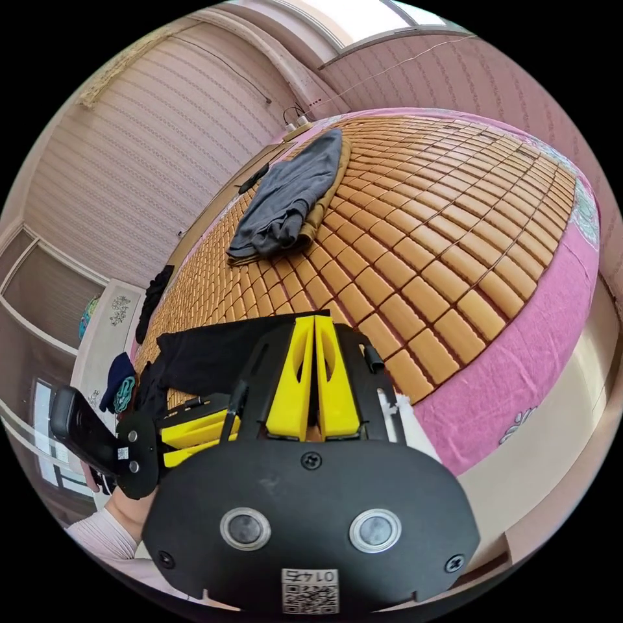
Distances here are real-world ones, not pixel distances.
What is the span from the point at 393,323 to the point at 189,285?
0.713m

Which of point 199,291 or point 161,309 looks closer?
point 199,291

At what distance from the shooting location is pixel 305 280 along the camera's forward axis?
249 mm

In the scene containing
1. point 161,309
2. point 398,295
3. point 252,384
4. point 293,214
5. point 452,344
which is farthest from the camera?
point 161,309

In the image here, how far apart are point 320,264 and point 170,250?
2.263 m

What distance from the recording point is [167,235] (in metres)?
1.512

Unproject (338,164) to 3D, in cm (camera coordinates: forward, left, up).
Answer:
(29.4, -5.5, 30.9)

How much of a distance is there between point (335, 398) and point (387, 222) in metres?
0.221

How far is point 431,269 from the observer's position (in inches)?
6.05

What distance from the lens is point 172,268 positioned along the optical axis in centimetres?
108.6

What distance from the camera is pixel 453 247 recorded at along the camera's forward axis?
0.478ft

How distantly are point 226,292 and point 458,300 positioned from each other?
1.323ft

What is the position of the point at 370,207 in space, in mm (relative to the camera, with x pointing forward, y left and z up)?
(228, -85, 156)

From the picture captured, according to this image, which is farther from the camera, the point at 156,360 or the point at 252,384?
the point at 156,360

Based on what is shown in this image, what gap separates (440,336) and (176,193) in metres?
2.240

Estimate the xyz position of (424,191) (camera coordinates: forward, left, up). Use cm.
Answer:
(18.8, -15.5, 17.1)

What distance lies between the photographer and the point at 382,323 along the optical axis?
167 mm

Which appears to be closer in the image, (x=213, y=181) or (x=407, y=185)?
(x=407, y=185)

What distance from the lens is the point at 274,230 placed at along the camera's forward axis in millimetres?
269

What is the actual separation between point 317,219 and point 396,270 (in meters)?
0.152

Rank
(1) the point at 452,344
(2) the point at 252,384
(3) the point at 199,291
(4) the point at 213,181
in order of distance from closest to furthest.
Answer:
1. (2) the point at 252,384
2. (1) the point at 452,344
3. (3) the point at 199,291
4. (4) the point at 213,181

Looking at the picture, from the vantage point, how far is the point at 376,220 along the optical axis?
21.2 centimetres

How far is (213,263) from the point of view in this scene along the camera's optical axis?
1.719 ft
